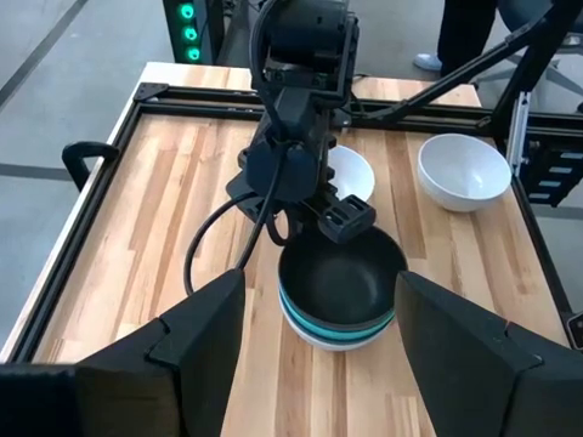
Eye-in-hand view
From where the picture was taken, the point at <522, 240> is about 664 mm away.
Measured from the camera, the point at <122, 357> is 61 mm away.
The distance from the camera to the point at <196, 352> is 68 mm.
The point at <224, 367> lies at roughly 86 mm from the camera.
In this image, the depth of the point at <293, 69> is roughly 344 mm.
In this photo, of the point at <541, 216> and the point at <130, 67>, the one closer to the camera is the point at <541, 216>.
